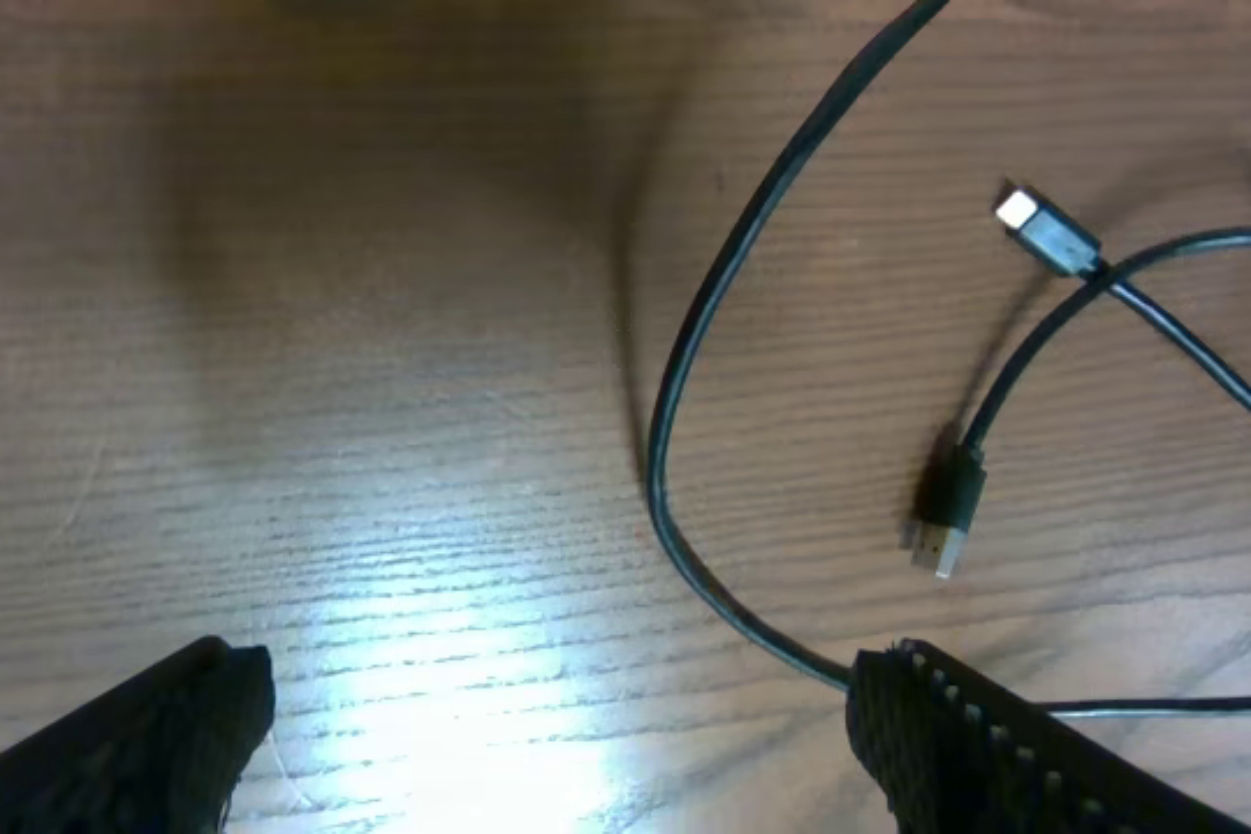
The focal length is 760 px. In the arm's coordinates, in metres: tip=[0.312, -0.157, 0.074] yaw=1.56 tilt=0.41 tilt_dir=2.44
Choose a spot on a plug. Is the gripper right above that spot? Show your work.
Plug: pixel (948, 496)
Where the gripper would land: (466, 512)
Error right in the image ≈ 0.131 m
Error up in the image ≈ -0.003 m
Image right, in the arm's axes = (cos(yaw), sin(yaw)) = (cos(1.56), sin(1.56)) = (0.011, 1.000)
Image up, in the arm's axes = (-sin(yaw), cos(yaw)) = (-1.000, 0.011)
Move = error right * image right + error up * image up = 0.131 * (0.011, 1.000) + (-0.003) * (-1.000, 0.011) = (0.004, 0.131) m
Goal = tip + move = (0.312, -0.157) + (0.004, 0.131) = (0.316, -0.026) m
Length of the move = sqrt(0.004^2 + 0.131^2) = 0.131 m
Lined up (within 0.02 m)? 0.131 >= 0.02, so no
